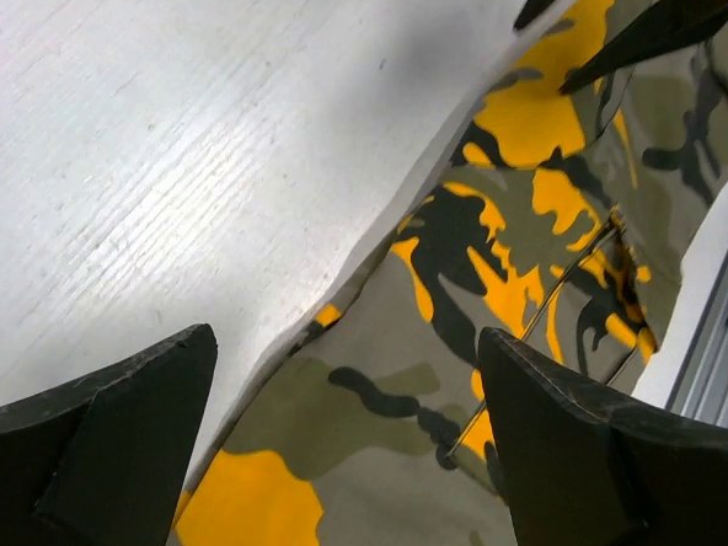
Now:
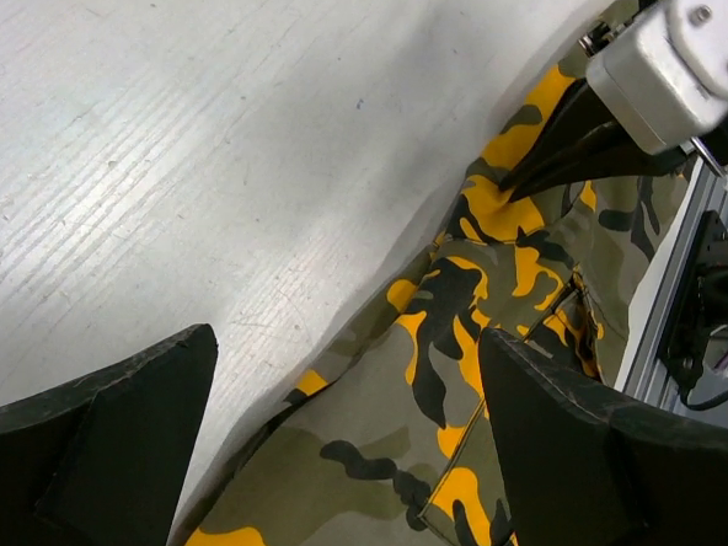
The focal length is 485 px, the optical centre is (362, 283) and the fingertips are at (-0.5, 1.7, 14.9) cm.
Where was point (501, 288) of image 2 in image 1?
[522, 219]
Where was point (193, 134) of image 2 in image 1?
[223, 99]
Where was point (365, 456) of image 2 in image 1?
[383, 390]
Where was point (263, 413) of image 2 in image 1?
[288, 342]
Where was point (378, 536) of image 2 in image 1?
[406, 472]
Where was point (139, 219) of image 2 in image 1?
[176, 176]
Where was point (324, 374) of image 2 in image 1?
[337, 306]
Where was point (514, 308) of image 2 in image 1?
[545, 245]
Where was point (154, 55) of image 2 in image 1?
[185, 29]
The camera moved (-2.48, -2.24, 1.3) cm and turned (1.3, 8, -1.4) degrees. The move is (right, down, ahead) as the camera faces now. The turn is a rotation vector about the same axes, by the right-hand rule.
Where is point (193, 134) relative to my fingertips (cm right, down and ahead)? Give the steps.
In image 1: (223, 99)
Lens distortion: small
Corrected for the turn = (223, 99) rotated by (-1.3, -8, 1.4) degrees = (152, 98)
Parallax in x = 152 - 193 = -41 px
Pixels from centre = 152 - 362 = -210 px
Depth = (focal length * move right - pixels from centre * move ahead) / parallax = (485 * (-2.48) - (-210) * 1.3) / (-41) = (-1202.8 - (-273)) / (-41) = -929.8 / (-41) = 22.7 cm
Right of the camera = (x - centre x) * depth / focal length = (193 - 362) * 22.7 / 485 = -7.9 cm
Down from the camera = (y - centre y) * depth / focal length = (134 - 283) * 22.7 / 485 = -7.0 cm
Offset = (right, down, depth) - fingertips = (-7.9, -7.0, 22.7) - (-0.5, 1.7, 14.9) = (-7.4, -8.7, 7.8) cm
Between the fingers? no
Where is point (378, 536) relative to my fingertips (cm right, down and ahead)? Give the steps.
In image 1: (406, 472)
Lens distortion: small
Corrected for the turn = (406, 472) rotated by (-1.3, -8, 1.4) degrees = (333, 485)
Parallax in y = 485 - 536 = -51 px
Pixels from centre = 485 - 283 = 202 px
Depth = (focal length * move down - pixels from centre * move ahead) / parallax = (485 * (-2.24) - 202 * 1.3) / (-51) = (-1086.4 - 262.6) / (-51) = -1349 / (-51) = 26.5 cm
Right of the camera ~ 0.9 cm
Down from the camera ~ 14.0 cm
Offset = (right, down, depth) - fingertips = (0.9, 14.0, 26.5) - (-0.5, 1.7, 14.9) = (1.4, 12.3, 11.6) cm
Between the fingers? no
